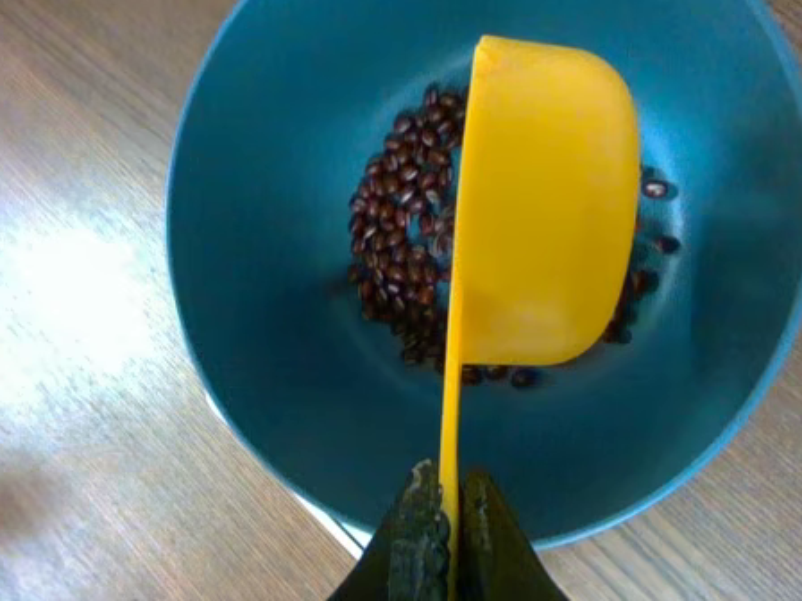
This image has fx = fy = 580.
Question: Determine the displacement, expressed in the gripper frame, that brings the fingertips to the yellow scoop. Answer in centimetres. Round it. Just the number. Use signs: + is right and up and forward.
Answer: +2, +5, +4

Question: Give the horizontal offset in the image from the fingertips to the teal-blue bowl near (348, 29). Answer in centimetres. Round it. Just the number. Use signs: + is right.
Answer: -4

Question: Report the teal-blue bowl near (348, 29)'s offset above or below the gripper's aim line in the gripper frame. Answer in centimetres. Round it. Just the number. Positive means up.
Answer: +7

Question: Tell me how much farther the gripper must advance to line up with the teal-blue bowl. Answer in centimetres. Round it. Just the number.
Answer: 13

